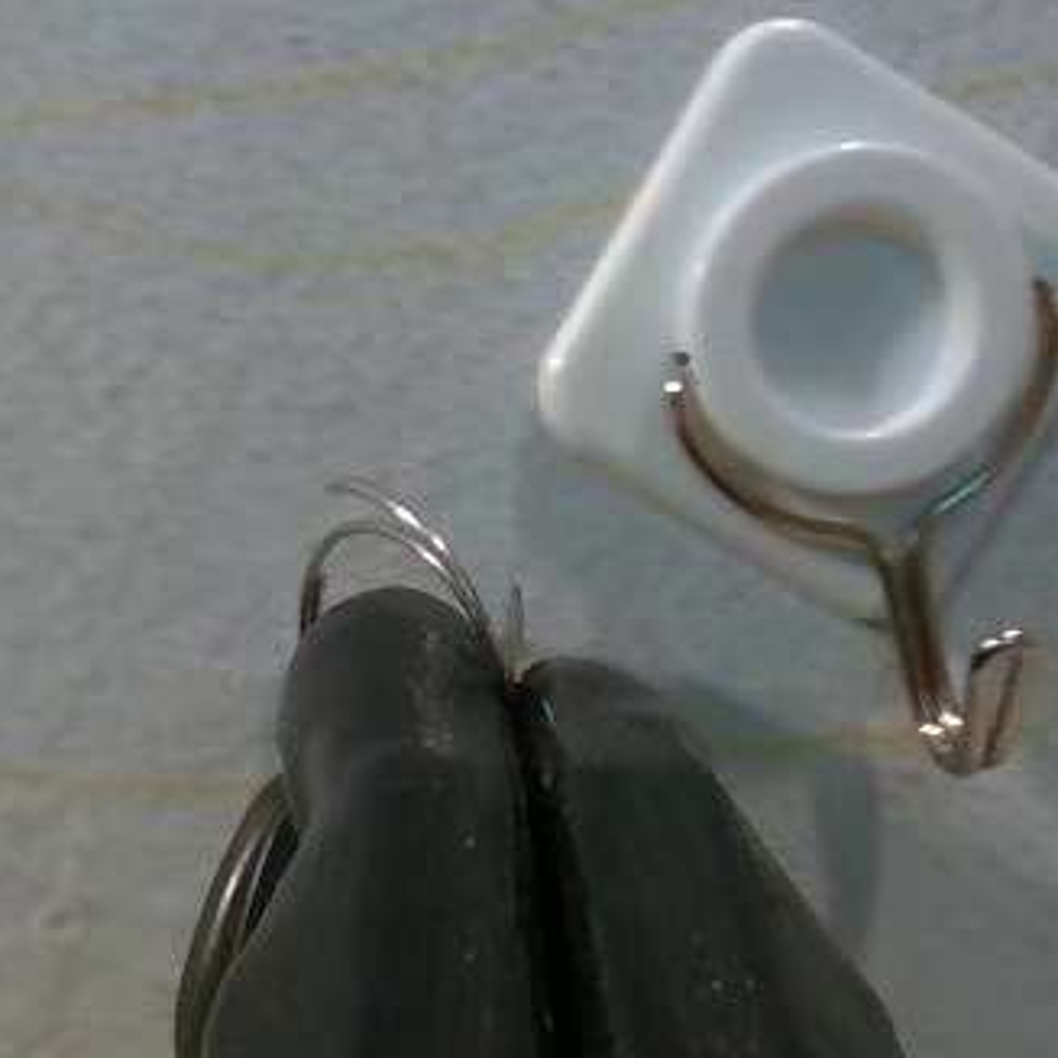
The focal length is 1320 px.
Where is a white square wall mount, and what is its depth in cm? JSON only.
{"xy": [800, 147], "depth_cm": 11.5}
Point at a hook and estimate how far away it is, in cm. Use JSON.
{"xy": [965, 723], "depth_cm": 12.8}
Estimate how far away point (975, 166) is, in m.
0.116
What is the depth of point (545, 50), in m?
0.118
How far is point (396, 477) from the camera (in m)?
0.124
